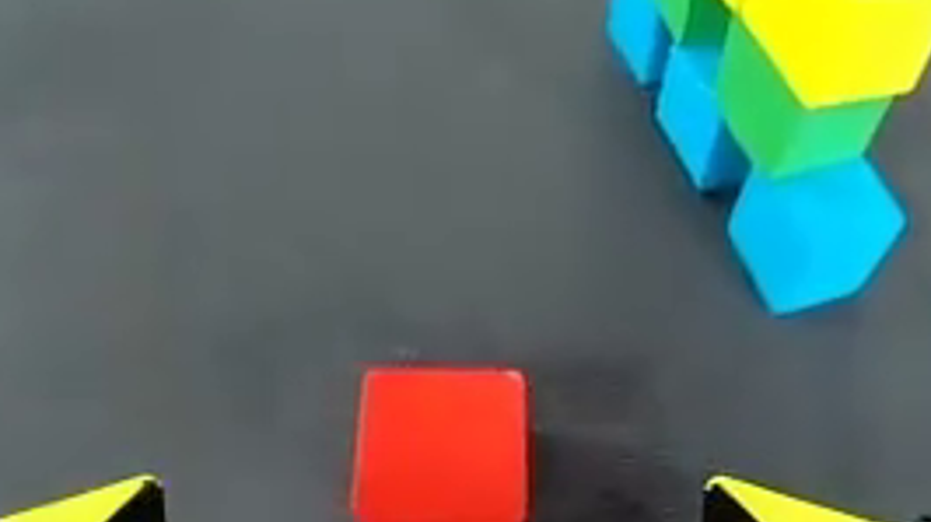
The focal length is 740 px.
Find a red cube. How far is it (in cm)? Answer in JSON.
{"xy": [442, 457], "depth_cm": 12.4}
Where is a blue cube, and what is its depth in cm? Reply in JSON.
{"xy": [813, 236], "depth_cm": 15.6}
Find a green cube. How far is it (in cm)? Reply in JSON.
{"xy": [782, 134], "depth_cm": 14.9}
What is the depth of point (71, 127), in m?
0.221
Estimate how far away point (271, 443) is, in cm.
15.7
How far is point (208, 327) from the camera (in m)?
0.175
